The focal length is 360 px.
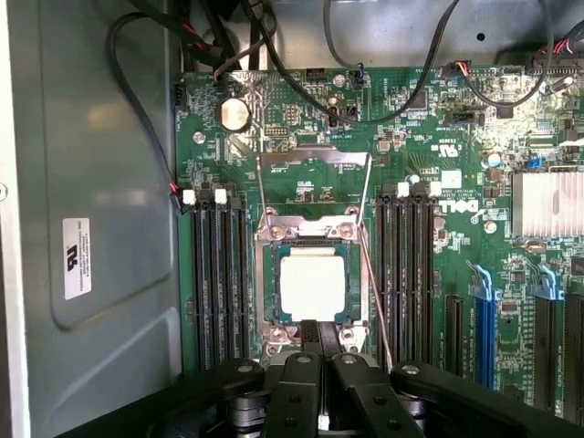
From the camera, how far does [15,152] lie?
0.094 meters

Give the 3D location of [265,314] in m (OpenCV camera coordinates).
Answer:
(-0.017, 0.062, 0.245)

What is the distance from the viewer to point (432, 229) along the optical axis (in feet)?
0.779

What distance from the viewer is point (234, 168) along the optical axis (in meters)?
0.243

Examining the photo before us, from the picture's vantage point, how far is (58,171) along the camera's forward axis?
0.128 m

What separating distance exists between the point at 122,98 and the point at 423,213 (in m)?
0.189

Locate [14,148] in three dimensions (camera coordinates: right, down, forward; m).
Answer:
(-0.073, -0.020, 0.094)

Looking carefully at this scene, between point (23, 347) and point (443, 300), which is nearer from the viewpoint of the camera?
point (23, 347)

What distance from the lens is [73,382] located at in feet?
0.443

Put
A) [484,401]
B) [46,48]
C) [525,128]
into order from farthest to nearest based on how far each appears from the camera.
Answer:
[525,128] > [46,48] > [484,401]

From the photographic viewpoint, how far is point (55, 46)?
12.7cm

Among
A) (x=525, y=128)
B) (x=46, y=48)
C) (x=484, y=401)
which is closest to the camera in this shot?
(x=484, y=401)

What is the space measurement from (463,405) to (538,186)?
0.649 ft

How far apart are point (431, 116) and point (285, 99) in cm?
9.8

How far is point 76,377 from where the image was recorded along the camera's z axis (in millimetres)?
136

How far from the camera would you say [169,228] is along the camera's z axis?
236mm

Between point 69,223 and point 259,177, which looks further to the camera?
point 259,177

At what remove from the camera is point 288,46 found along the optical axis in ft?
0.825

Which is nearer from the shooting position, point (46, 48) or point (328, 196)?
point (46, 48)

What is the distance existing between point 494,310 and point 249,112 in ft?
0.679

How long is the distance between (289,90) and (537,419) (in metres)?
0.216

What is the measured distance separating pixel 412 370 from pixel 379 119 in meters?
0.162

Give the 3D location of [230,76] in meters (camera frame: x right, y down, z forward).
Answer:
(-0.041, -0.098, 0.239)
